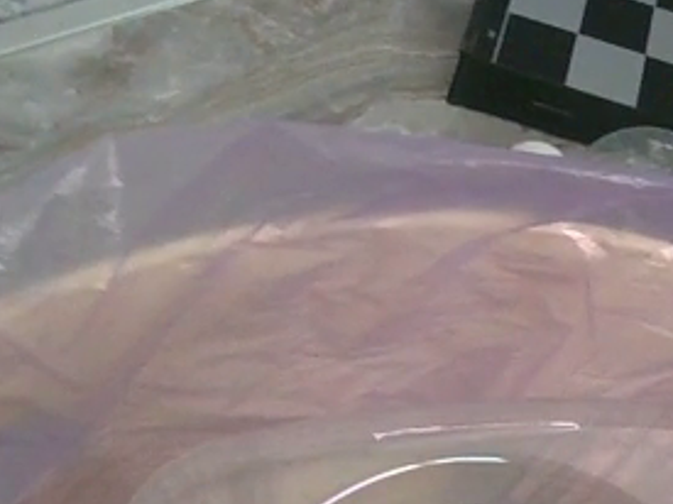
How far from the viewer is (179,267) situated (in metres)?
0.142

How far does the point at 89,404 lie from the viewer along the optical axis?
0.148 meters

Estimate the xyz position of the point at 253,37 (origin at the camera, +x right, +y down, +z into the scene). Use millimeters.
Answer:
(-44, -119, 566)

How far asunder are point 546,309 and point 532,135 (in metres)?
0.394

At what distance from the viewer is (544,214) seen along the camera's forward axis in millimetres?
149

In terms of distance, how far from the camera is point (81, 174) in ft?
0.471

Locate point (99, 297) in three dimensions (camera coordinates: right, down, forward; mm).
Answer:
(-32, 7, 139)

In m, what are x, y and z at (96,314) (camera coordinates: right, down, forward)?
(-0.033, 0.009, 0.140)

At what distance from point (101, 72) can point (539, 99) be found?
235 mm

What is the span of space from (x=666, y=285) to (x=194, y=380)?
0.258ft

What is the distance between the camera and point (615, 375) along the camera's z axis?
170 millimetres

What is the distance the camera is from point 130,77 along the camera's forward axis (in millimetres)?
545

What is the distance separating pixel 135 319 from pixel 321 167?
0.115ft

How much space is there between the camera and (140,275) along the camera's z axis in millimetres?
140

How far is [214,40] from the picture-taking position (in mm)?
563

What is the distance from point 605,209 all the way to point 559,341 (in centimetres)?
3.0

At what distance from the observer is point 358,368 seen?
7.01 inches
